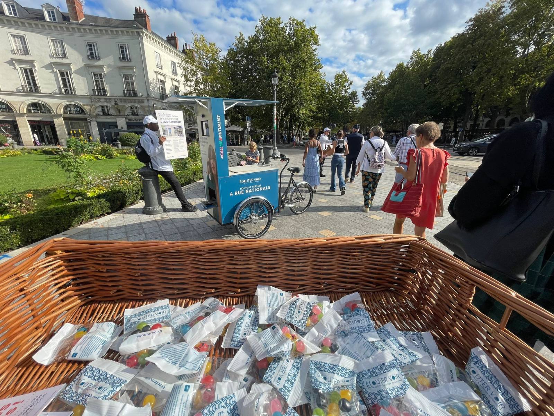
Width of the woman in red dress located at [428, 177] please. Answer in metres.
0.55 m
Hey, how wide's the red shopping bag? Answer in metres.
0.33 m
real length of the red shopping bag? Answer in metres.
0.71 m
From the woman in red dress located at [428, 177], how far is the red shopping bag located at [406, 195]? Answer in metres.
0.27 m
